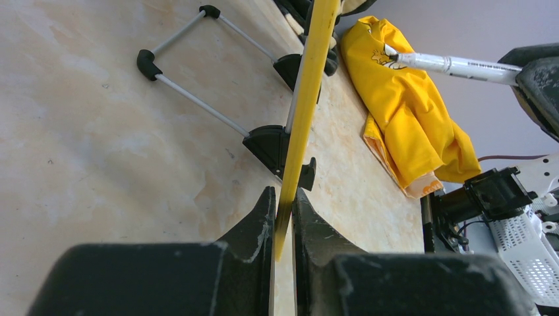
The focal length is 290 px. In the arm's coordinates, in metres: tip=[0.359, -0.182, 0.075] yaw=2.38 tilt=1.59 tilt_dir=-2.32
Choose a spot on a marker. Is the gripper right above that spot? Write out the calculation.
Marker: pixel (459, 67)
Going straight down, the gripper lands at: (219, 238)
Error right in the picture ≈ 0.044 m
Error up in the picture ≈ 0.053 m
Picture right, in the arm's axes = (cos(yaw), sin(yaw)) = (cos(2.38), sin(2.38)) = (-0.724, 0.690)
Picture up, in the arm's axes = (-sin(yaw), cos(yaw)) = (-0.690, -0.724)
Move = error right · picture right + error up · picture up = 0.044 · (-0.724, 0.690) + 0.053 · (-0.690, -0.724) = (-0.068, -0.008) m
Goal = tip + move = (0.359, -0.182) + (-0.068, -0.008) = (0.291, -0.190) m
Length of the move = √((-0.068)² + (-0.008)²) = 0.068 m
Lined up (within 0.02 m)? 0.068 ≥ 0.02, so no
